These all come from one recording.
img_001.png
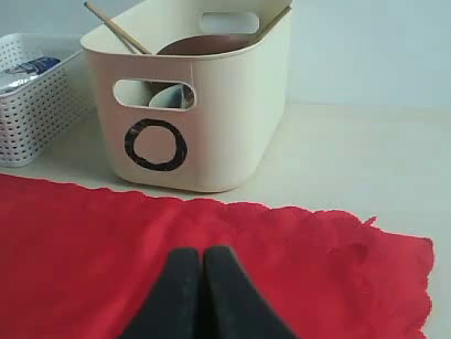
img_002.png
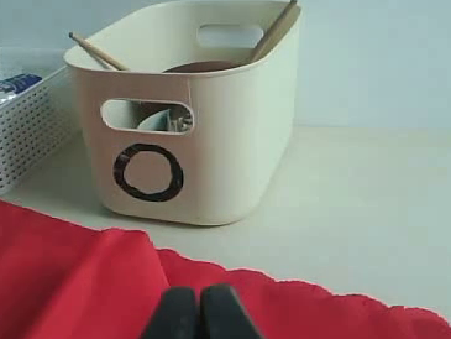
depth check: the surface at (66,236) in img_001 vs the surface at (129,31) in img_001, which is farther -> the surface at (129,31) in img_001
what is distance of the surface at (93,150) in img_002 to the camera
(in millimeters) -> 501 millimetres
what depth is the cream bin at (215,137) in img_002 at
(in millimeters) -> 461 millimetres
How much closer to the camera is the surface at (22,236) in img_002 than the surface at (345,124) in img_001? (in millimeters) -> 135 millimetres
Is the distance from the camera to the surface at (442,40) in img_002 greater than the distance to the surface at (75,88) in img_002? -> yes
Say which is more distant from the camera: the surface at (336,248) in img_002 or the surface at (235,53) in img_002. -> the surface at (235,53) in img_002
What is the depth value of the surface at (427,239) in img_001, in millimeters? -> 423 millimetres
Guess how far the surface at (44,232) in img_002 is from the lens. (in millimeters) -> 489 millimetres
